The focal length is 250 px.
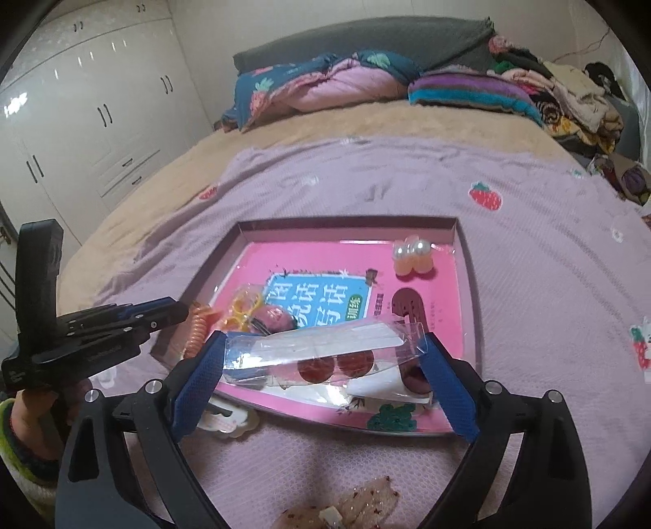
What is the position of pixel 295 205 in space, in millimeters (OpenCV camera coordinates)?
(-46, -104, 406)

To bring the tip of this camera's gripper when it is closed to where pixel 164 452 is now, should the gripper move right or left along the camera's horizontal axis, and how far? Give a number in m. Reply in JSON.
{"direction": "left", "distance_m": 0.043}

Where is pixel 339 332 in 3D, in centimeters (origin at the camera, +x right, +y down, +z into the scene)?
(0.7, 3.0, 11.3)

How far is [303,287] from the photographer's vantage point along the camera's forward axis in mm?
277

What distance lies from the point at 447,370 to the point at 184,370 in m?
0.099

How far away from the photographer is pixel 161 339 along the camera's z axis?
0.744 feet

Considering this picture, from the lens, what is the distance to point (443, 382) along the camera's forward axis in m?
0.082

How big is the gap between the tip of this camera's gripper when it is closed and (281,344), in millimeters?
27

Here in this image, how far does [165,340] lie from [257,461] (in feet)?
0.540

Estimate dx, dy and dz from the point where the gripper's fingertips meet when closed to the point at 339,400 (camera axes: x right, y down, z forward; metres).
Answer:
(0.012, 0.072, 0.054)

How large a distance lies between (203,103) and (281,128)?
207.5cm

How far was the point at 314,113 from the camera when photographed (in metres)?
1.072

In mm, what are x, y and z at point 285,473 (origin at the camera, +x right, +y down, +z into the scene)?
(-30, 164, 146)

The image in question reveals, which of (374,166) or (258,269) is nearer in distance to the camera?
(258,269)

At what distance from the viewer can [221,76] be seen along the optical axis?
1846 mm

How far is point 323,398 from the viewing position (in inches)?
7.40

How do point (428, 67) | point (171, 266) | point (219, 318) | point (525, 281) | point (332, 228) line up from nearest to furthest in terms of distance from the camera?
point (525, 281)
point (219, 318)
point (332, 228)
point (171, 266)
point (428, 67)

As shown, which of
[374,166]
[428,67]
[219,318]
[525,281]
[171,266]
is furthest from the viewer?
[428,67]

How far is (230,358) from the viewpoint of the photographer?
0.109m

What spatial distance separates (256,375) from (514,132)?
2.977 feet

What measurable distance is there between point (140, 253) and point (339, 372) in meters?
0.499

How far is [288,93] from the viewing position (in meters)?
1.000

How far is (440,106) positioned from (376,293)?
1008 millimetres

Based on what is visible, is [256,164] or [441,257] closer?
[441,257]

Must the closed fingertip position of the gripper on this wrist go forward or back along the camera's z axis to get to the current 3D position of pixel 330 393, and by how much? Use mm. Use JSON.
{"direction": "forward", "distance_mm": 60}

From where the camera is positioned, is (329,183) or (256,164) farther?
(256,164)

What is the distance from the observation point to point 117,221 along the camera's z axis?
0.749 metres
